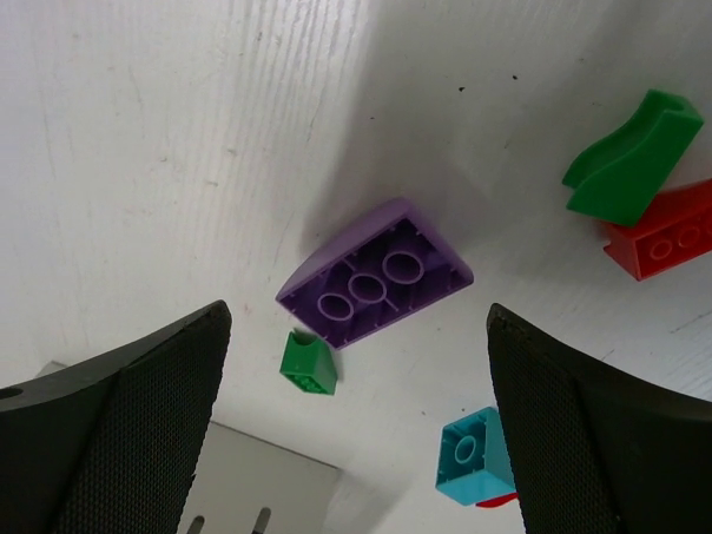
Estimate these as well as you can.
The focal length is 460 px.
Does the purple lego at pixel 389,265 sit sideways between the green lego at pixel 617,177 and the image's right edge? no
Spin the picture a full turn in its own plane. Which side of the purple lego at pixel 389,265 is the green lego at pixel 617,177 on then, left or right? right
Ranking the objects by how close they appear to the image's bottom edge, closest first, does the purple lego at pixel 389,265 rank above the green lego at pixel 617,177? yes
